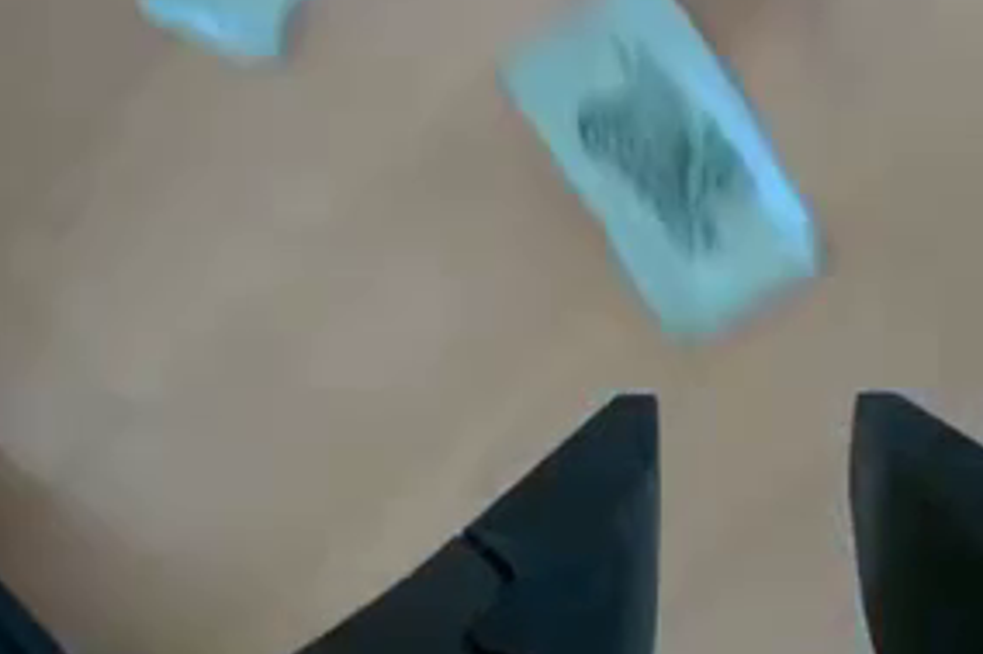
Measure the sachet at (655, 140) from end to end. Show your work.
Physical size ≈ 6.4 cm
Edge pixels: (569, 8), (762, 303)
Size in the image = √((762 − 569)² + (303 − 8)²) = 353 px
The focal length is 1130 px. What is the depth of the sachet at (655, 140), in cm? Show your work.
Depth = focal length × physical size ÷ size in the image = 1130 × 6.4 ÷ 353 = 20.5 cm
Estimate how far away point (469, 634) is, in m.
0.061
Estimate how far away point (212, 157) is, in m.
0.222
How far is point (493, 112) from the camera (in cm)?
20.9
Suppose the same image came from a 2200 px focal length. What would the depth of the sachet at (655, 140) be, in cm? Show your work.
Depth = focal length × physical size ÷ size in the image = 2200 × 6.4 ÷ 353 = 39.9 cm
